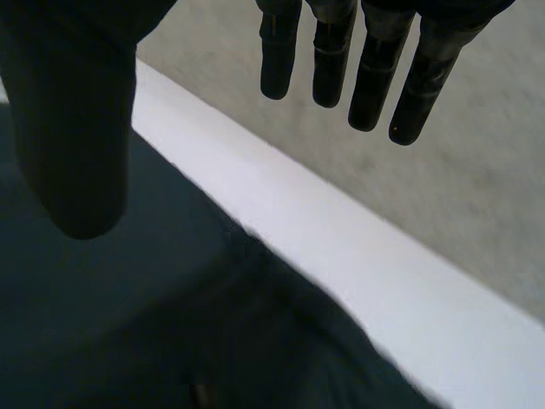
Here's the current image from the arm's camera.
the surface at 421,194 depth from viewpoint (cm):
63
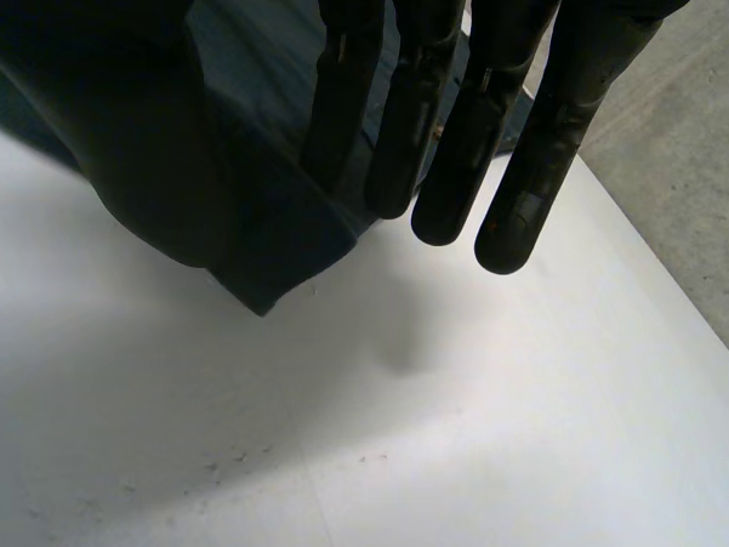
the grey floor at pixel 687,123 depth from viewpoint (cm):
52
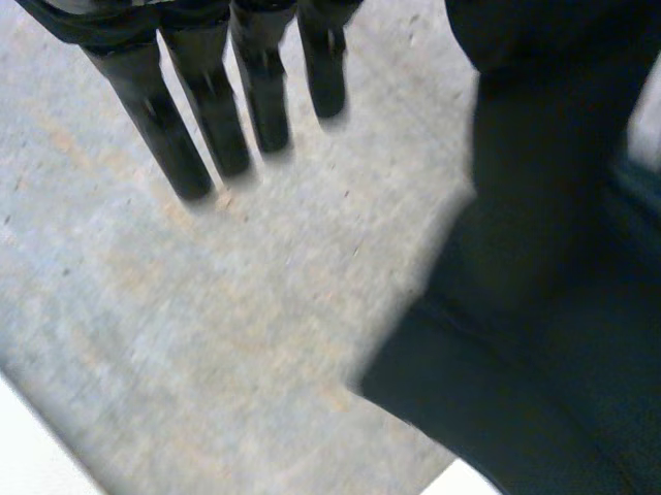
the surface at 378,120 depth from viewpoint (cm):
49
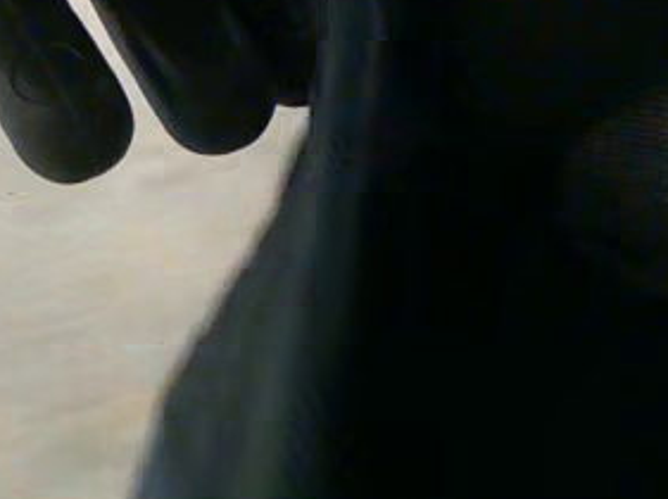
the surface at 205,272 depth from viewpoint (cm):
54
